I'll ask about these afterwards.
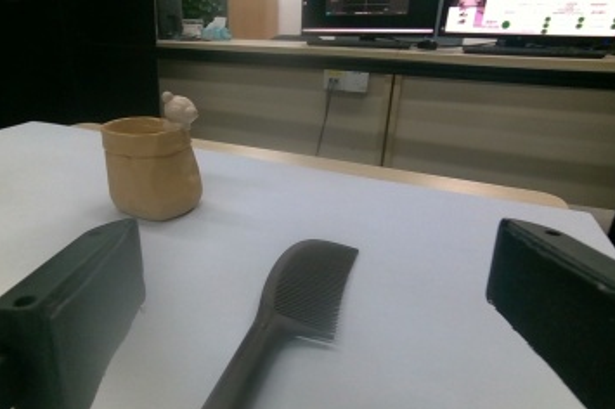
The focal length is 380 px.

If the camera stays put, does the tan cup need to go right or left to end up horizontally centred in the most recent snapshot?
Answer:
Right.
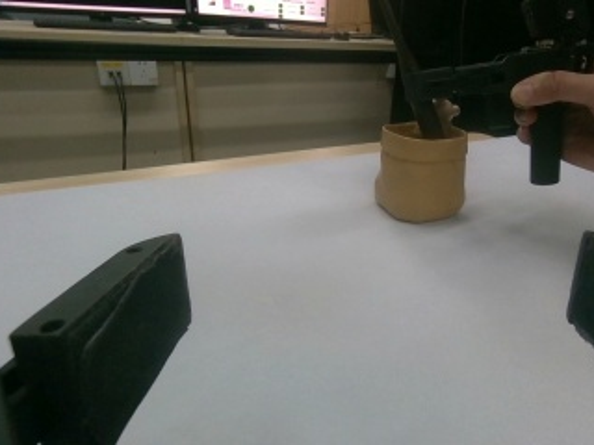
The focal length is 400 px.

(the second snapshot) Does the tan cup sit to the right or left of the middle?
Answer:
Right.
